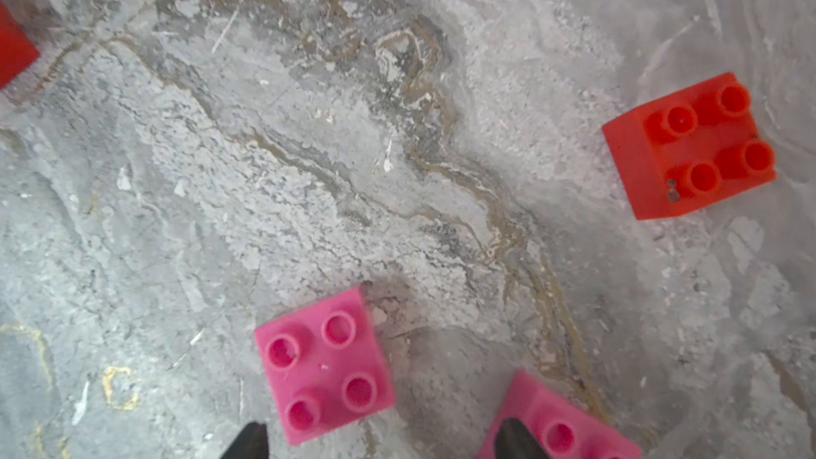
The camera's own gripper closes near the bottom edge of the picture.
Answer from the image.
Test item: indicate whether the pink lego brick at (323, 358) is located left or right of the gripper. Left
